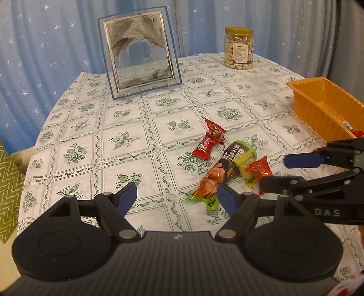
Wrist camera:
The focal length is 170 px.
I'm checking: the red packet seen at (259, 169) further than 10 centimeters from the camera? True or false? True.
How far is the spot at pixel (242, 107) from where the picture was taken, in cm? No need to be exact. Approx. 33 centimeters.
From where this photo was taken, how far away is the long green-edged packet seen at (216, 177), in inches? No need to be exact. Approx. 8 inches.
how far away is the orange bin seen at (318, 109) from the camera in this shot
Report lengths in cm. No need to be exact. Approx. 22 centimeters.
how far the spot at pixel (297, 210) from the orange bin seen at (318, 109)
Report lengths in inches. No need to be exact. Approx. 10 inches.
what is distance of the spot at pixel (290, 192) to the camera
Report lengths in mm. Approx. 122 millimeters.
